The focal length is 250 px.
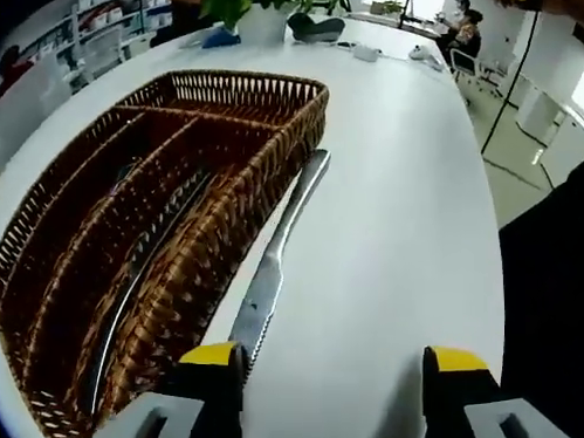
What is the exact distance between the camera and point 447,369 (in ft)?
0.226

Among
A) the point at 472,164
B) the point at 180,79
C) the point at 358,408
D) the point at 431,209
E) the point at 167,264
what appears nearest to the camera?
the point at 358,408

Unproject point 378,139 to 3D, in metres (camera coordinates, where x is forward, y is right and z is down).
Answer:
(0.244, 0.090, -0.086)

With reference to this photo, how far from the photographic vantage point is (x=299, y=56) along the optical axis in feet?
1.485

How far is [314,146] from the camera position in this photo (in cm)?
22.3

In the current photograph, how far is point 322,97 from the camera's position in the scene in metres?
0.197

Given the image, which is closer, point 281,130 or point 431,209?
point 281,130

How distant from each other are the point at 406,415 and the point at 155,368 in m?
0.130

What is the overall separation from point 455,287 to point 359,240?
7.7 centimetres

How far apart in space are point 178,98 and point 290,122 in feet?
0.798

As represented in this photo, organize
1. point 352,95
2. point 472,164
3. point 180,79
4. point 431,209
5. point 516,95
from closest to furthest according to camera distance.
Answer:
point 431,209 < point 472,164 < point 180,79 < point 352,95 < point 516,95

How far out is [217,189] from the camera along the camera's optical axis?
18.7cm

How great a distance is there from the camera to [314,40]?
1.776ft

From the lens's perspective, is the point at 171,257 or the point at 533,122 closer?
the point at 171,257

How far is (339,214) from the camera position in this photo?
0.179 m

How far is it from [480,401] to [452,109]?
43.2cm

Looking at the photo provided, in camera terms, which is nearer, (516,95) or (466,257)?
(466,257)

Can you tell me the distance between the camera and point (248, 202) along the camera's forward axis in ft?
0.462

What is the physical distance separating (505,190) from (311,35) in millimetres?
1667

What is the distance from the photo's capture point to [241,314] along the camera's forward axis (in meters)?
0.134

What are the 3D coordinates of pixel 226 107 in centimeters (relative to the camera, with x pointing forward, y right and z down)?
(27.8, -8.6, -13.7)

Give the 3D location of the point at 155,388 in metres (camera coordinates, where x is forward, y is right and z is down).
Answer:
(0.084, -0.070, 0.077)

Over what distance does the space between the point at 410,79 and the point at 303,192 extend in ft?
1.340
